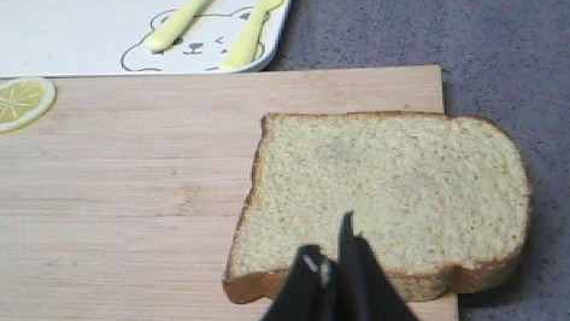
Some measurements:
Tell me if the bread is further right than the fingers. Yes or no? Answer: Yes
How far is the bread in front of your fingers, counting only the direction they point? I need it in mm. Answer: 168
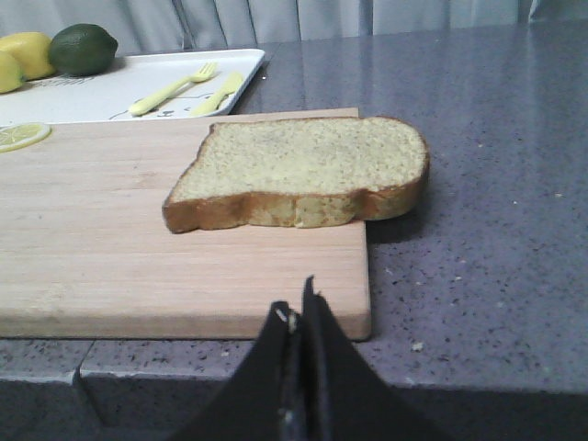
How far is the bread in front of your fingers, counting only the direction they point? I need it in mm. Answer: 149
